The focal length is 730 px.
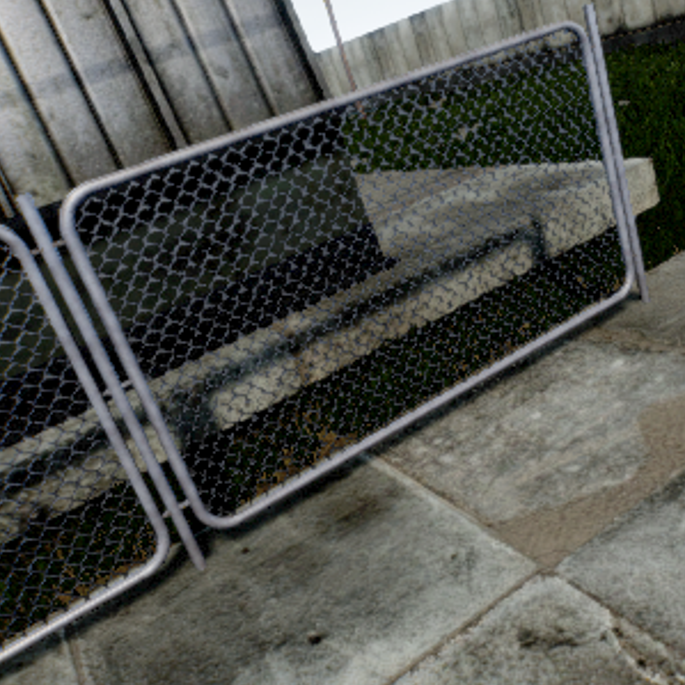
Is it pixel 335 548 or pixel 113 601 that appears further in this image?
pixel 113 601

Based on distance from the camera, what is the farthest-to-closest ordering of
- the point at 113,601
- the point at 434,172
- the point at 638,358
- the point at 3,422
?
the point at 434,172 → the point at 3,422 → the point at 638,358 → the point at 113,601

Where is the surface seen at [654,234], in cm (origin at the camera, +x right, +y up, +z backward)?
(313, 108, -708)

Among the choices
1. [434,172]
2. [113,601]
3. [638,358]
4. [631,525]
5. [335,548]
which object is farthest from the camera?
[434,172]

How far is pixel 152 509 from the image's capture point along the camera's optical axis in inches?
160

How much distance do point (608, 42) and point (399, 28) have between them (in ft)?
41.7

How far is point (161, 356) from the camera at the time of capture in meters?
6.44

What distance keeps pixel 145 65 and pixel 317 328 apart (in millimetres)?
2571

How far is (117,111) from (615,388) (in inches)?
176

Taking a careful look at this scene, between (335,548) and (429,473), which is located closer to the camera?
(335,548)

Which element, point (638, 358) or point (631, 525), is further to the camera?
point (638, 358)

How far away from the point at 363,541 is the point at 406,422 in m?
0.96

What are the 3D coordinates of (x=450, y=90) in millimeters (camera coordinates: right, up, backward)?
(5013, 11526, -32902)

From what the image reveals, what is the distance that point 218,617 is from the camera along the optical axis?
382 centimetres

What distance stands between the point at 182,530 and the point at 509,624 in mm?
1929

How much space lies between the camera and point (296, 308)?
6555 mm

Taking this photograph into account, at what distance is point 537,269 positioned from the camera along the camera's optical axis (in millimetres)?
7280

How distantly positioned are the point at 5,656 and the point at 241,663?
1289 millimetres

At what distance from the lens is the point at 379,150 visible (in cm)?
2113

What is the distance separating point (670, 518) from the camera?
10.9ft

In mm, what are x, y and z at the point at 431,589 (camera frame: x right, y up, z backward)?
(433, -1159, -3448)

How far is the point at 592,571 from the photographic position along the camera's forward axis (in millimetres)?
3188

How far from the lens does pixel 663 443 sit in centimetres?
385
